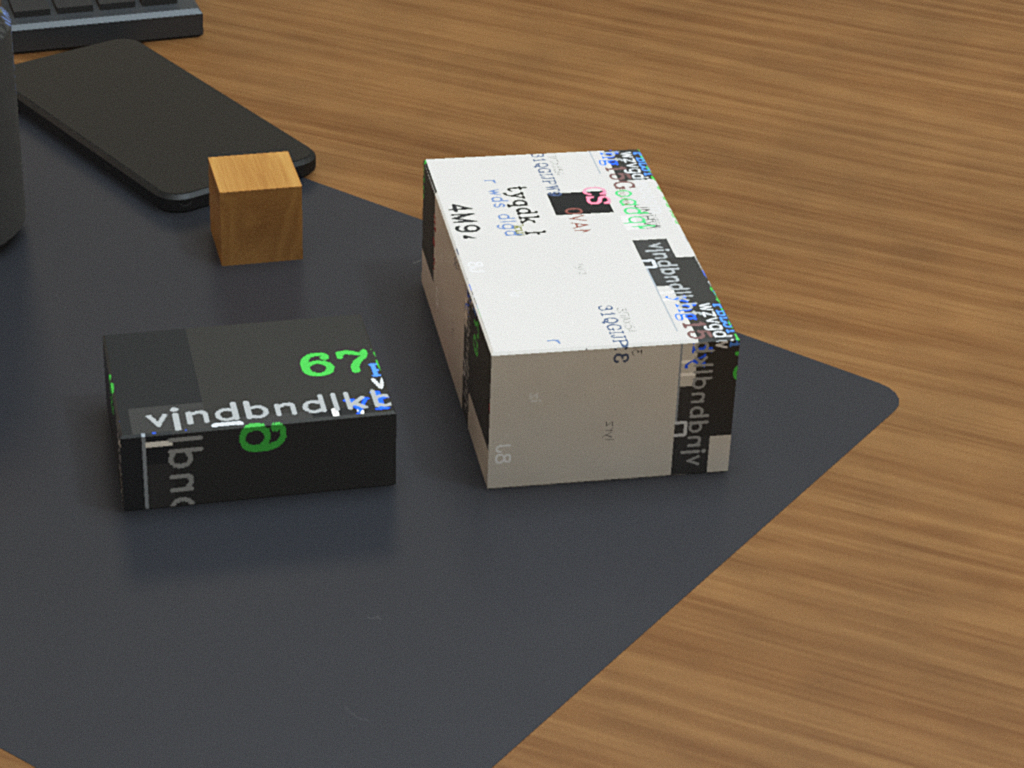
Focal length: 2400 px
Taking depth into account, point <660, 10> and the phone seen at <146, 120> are 27.3 cm apart.
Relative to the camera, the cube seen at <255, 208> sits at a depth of 89.1 cm.
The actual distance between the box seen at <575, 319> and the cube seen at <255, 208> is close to 17.4 cm.
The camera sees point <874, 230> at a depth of 94.4 cm.
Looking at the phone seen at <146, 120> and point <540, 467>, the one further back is the phone seen at <146, 120>.
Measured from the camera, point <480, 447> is 78.2 cm away.
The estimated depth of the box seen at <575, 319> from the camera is 76.9 cm.
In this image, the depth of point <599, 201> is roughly 84.2 cm.
